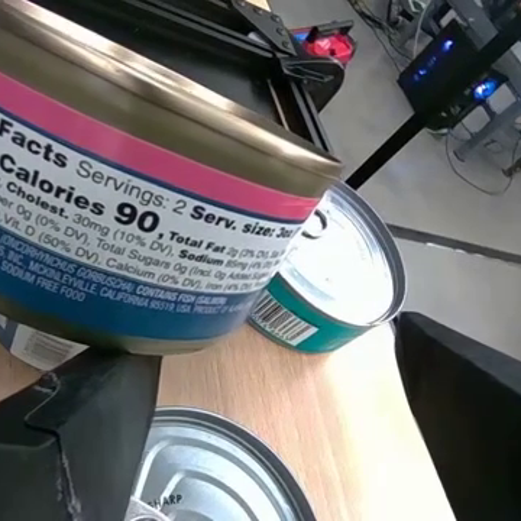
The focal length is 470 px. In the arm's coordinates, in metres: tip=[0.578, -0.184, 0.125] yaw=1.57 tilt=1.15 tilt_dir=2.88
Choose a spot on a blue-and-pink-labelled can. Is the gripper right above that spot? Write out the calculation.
Blue-and-pink-labelled can: pixel (117, 188)
Spot straight below the gripper: (210, 403)
Error right in the image: about -0.050 m
Error up in the image: about -0.007 m (measured in the arm's xy plane; from this camera angle, the point appears above the landing spot)
Image right, in the arm's axes = (cos(yaw), sin(yaw)) = (cos(1.57), sin(1.57)) = (0.001, 1.000)
Image up, in the arm's axes = (-sin(yaw), cos(yaw)) = (-1.000, 0.001)
Move = error right * image right + error up * image up = -0.050 * (0.001, 1.000) + (-0.007) * (-1.000, 0.001) = (0.007, -0.050) m
New position = tip + move = (0.578, -0.184) + (0.007, -0.050) = (0.585, -0.234) m
Length of the move = sqrt(0.007^2 + (-0.050)^2) = 0.050 m
Lined up (within 0.02 m)? 0.050 >= 0.02, so no
